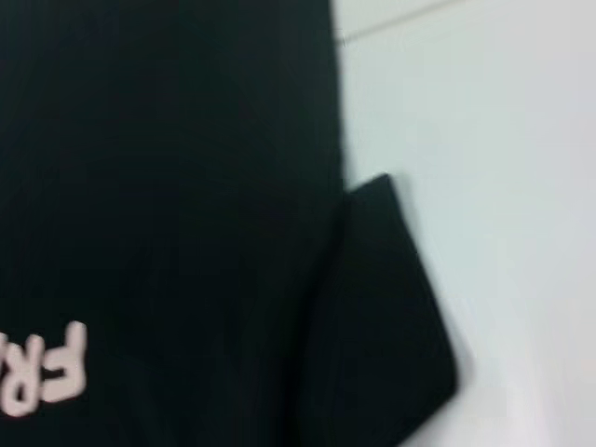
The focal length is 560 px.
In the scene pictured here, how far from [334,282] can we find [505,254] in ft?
0.28

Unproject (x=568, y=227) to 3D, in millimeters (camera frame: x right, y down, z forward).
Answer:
(118, 1, 253)

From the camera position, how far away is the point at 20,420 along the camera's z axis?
1.165 ft

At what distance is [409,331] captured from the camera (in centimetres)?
26.7

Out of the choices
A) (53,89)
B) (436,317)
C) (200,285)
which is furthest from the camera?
(53,89)

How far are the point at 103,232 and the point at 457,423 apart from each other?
10.31 inches

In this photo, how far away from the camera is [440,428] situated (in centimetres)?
24.5

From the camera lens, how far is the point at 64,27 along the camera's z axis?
0.51 m

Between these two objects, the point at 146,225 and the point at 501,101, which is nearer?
the point at 501,101

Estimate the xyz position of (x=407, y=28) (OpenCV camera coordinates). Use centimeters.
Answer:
(6.2, -11.6, 33.7)

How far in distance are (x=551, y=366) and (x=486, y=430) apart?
0.124 ft

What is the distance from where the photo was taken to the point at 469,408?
24.3cm

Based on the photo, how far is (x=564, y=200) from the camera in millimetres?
258

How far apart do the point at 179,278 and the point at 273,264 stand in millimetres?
65

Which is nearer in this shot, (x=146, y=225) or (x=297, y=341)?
(x=297, y=341)

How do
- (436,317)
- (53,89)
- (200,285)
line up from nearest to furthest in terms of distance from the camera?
(436,317), (200,285), (53,89)

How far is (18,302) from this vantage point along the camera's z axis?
1.309 feet

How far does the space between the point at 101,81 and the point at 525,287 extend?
35.9cm

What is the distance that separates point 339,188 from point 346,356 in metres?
0.09

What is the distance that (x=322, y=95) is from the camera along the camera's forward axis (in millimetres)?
347

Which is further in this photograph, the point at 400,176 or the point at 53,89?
the point at 53,89

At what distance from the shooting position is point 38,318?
0.38m

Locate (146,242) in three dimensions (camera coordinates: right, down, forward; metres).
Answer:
(-0.102, 0.012, 0.367)
